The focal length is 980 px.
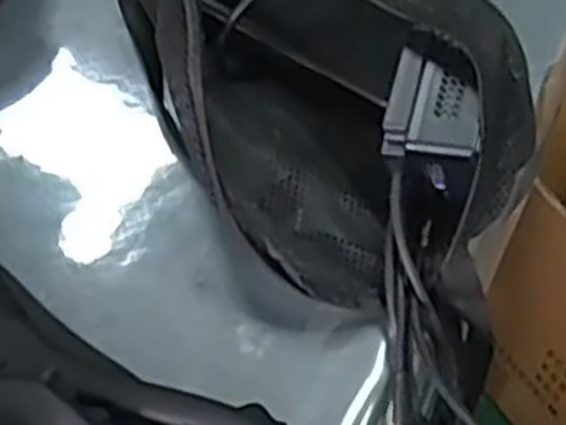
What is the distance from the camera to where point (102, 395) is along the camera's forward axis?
1.580 feet

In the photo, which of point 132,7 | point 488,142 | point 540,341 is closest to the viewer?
point 488,142

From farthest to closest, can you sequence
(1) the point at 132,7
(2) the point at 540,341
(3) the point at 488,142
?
(2) the point at 540,341
(1) the point at 132,7
(3) the point at 488,142

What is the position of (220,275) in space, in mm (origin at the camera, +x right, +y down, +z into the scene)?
(-34, 35, 543)

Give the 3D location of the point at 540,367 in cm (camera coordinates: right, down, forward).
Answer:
(32.0, 19.1, 120.9)

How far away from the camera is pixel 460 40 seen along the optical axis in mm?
484

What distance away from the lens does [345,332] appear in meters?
0.518

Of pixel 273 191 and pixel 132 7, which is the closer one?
pixel 273 191

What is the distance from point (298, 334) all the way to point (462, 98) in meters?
0.149

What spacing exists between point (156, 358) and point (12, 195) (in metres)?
0.132

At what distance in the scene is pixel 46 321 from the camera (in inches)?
20.44

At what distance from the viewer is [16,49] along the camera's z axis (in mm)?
627

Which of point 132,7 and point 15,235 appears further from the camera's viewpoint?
point 132,7

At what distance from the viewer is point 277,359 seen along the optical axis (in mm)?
510

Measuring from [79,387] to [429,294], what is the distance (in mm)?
181

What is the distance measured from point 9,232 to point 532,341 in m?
0.805

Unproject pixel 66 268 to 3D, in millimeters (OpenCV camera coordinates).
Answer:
(-118, 30, 539)

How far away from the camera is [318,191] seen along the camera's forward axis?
0.528 m

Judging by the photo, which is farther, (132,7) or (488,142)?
(132,7)

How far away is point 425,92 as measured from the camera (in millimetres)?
497

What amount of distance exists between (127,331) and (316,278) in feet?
0.339

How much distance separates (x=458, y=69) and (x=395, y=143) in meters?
0.052

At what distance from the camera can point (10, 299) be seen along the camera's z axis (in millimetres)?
526
